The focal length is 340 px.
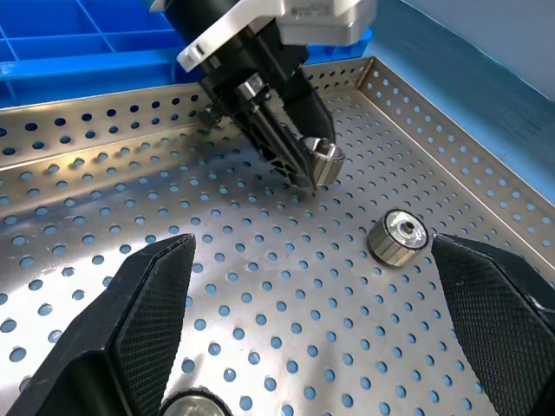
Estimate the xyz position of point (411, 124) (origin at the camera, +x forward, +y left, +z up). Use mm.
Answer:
(350, -143, 87)

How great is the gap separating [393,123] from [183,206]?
0.249 metres

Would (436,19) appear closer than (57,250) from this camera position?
No

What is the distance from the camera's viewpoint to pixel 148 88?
22.0 cm

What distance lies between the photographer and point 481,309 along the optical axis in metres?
0.077

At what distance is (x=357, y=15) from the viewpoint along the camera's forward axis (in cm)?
13.7

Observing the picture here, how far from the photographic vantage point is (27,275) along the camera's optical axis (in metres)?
0.172

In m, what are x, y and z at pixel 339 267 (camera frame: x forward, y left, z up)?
(0.230, -0.045, -0.040)

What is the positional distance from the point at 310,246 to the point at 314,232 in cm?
1.2

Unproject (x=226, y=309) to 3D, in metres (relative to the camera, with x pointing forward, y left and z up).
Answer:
(0.191, 0.026, -0.057)

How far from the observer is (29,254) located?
178mm

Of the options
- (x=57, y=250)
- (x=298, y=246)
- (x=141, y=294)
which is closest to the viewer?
(x=141, y=294)

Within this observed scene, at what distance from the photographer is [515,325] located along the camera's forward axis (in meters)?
0.066

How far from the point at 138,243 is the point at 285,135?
10.9cm

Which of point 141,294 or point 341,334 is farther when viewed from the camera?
point 341,334

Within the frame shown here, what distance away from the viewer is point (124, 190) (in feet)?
0.715

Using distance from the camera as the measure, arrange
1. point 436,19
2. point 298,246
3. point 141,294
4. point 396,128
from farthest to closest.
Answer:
point 436,19, point 396,128, point 298,246, point 141,294

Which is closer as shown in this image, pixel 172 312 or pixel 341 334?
pixel 172 312

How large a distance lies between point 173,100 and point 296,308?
0.166m

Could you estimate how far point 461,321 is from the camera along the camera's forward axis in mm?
85

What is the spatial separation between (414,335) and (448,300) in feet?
0.459

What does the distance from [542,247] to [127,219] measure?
33.9 cm

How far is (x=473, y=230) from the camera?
29.4 centimetres
